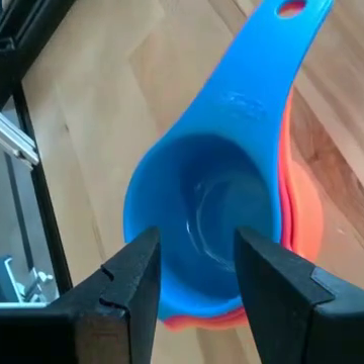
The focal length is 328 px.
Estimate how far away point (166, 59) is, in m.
0.23
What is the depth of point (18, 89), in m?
0.37
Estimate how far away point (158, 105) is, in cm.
23.1
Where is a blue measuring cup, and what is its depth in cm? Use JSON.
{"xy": [209, 216], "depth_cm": 15.3}
